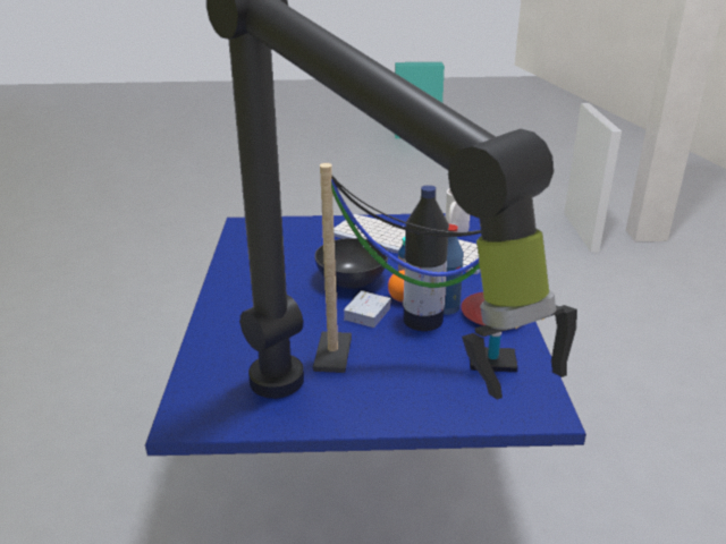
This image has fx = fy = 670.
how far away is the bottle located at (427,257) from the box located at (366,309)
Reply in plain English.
Straight-line distance, the box located at (366,309) to the bottle located at (427,257): 0.2 metres.
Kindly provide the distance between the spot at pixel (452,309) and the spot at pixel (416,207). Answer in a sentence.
A string stretched from the spot at pixel (452,309) to the spot at pixel (416,207) would measure 0.3 metres.
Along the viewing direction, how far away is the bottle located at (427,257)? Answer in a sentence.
The camera is separated from the bottle located at (427,257) by 1.3 metres.
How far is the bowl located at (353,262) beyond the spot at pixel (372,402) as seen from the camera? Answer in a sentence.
With the spot at pixel (372,402) set to zero depth, the bowl located at (353,262) sits at 0.4 metres.
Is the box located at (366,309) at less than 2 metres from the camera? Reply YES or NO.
YES
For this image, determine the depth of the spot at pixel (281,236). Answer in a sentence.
The z-distance from the camera to the spot at pixel (281,236) is 1.1 metres.
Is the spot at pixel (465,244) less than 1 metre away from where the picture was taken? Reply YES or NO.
NO
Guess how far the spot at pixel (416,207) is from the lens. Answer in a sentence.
The photo places the spot at pixel (416,207) at a depth of 1.3 metres.
